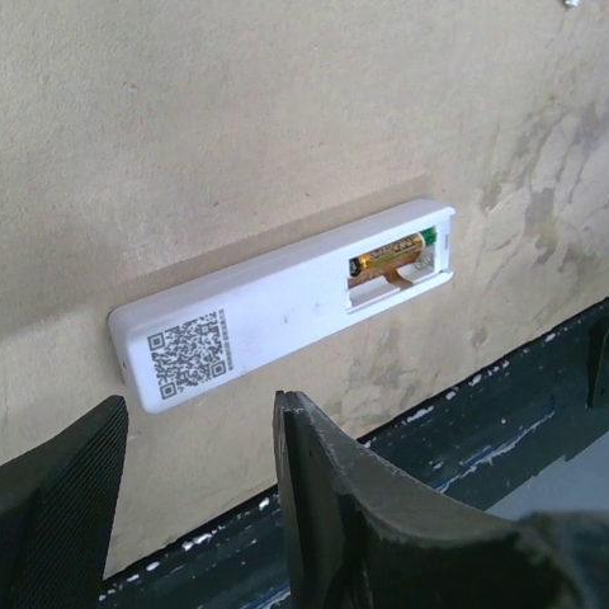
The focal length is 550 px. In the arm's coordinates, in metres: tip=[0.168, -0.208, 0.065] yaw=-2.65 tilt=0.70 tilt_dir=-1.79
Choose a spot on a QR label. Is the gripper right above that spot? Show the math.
QR label: pixel (189, 348)
Where the gripper would land: (157, 350)
Offset right in the image ≈ 0.012 m
Offset up in the image ≈ -0.002 m
Image right, in the arm's axes = (cos(yaw), sin(yaw)) = (cos(-2.65), sin(-2.65)) = (-0.882, -0.472)
Image up, in the arm's axes = (-sin(yaw), cos(yaw)) = (0.472, -0.882)
Move = offset right × image right + offset up × image up = 0.012 × (-0.882, -0.472) + (-0.002) × (0.472, -0.882) = (-0.012, -0.004) m
Target = tip + move = (0.168, -0.208) + (-0.012, -0.004) = (0.156, -0.212) m
Length of the move = √((-0.012)² + (-0.004)²) = 0.013 m
Lined up (within 0.02 m)? 0.013 < 0.02, so yes
